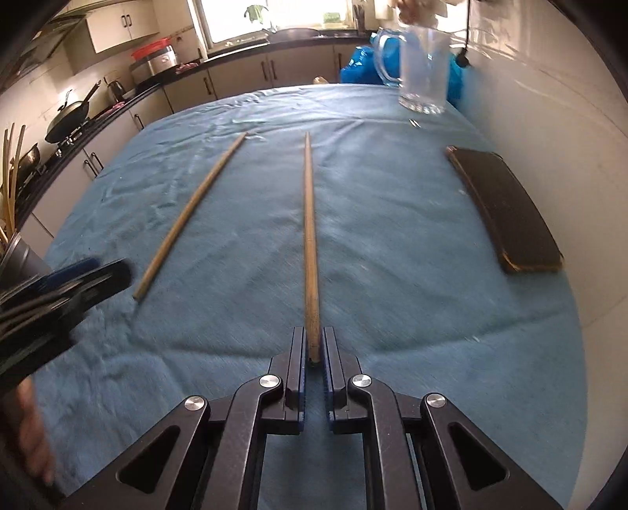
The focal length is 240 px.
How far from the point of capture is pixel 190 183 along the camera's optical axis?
23.1cm

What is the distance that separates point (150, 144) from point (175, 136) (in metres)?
0.069

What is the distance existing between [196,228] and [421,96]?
37.4 cm

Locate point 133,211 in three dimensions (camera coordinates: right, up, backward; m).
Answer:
(-0.209, 0.071, -0.224)

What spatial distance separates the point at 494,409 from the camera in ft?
0.296

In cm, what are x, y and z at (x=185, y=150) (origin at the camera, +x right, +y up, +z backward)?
(-17.8, 17.3, -28.3)

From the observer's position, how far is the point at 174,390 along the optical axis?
4.65 inches

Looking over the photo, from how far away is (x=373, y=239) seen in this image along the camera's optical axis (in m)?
0.164

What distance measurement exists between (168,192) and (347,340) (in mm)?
242

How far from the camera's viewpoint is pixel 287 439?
0.101 meters

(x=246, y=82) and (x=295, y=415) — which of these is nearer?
(x=295, y=415)

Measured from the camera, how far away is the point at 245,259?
166mm

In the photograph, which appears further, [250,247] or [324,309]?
[250,247]

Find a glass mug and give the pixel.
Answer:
(424, 75)

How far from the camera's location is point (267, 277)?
0.511 feet

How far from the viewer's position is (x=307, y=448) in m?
0.097

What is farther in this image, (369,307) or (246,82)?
(246,82)

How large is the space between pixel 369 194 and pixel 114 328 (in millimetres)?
240
